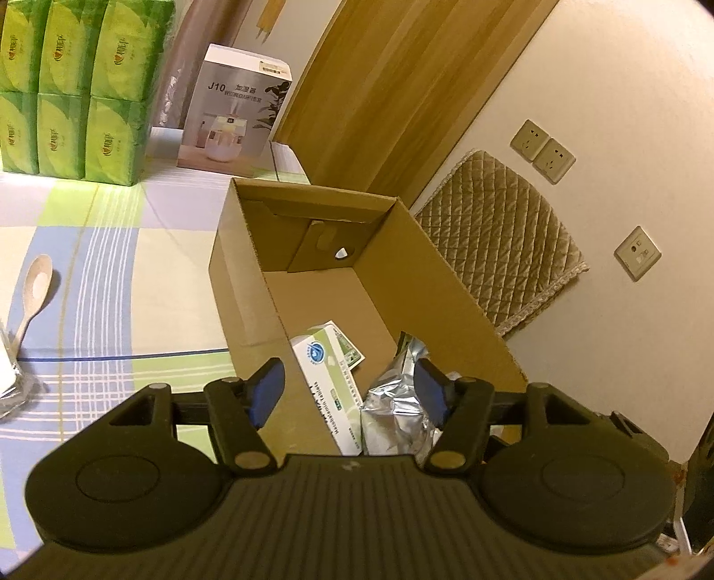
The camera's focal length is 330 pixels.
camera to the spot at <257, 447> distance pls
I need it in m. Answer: About 0.065 m.
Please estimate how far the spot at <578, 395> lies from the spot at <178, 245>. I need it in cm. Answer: Roughly 84.4 cm.
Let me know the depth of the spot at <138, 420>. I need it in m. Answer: 0.072 m.
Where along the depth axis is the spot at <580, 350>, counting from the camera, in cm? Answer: 62.5 cm.
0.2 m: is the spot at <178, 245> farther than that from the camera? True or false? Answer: True.
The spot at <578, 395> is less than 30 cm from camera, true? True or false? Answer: False.
